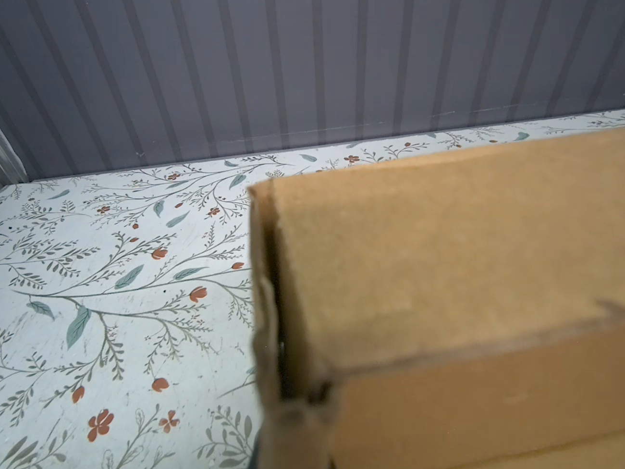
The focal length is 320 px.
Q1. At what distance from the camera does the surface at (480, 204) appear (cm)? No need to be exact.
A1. Somewhere near 6cm.

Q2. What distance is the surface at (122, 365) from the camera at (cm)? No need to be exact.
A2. Around 23cm.

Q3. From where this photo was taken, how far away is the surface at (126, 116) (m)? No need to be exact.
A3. Maybe 0.45m.

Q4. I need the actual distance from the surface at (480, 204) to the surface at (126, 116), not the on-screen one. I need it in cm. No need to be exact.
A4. It's about 51cm.

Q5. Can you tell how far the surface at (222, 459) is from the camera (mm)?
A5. About 181mm.

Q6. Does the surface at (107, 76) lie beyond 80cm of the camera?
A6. No

